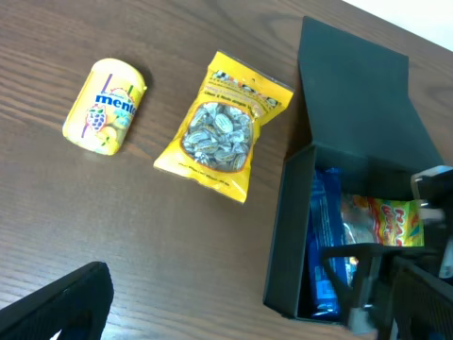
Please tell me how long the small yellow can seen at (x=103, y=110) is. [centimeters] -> Approx. 9.5 cm
